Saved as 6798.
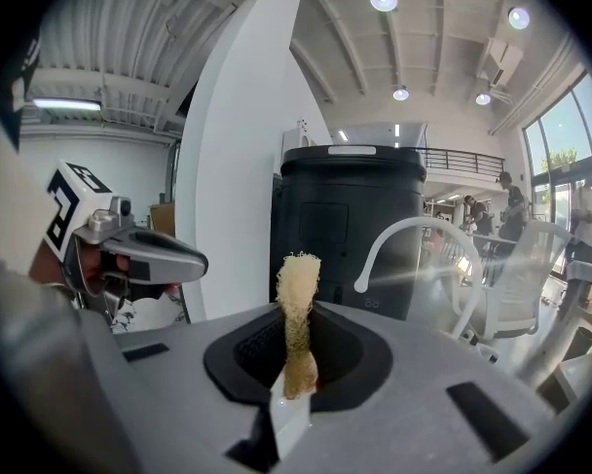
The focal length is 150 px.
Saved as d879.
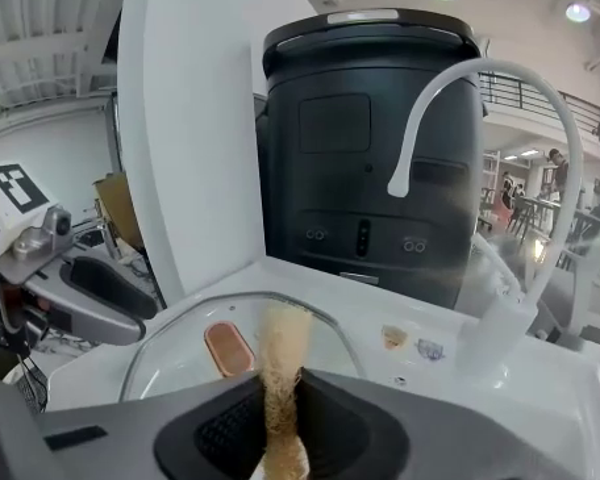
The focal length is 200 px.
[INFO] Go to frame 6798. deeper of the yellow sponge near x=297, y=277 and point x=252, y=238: Point x=252, y=238
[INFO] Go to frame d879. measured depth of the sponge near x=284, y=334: 8.9 cm
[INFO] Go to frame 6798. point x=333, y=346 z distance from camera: 7.2 cm
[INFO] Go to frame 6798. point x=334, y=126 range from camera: 509.1 cm
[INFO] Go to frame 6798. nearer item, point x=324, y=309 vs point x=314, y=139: Point x=324, y=309
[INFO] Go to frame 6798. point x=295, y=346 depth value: 9.5 cm
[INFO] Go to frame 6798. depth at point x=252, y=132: 35.1 cm
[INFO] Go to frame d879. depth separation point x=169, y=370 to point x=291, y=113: 23.1 cm
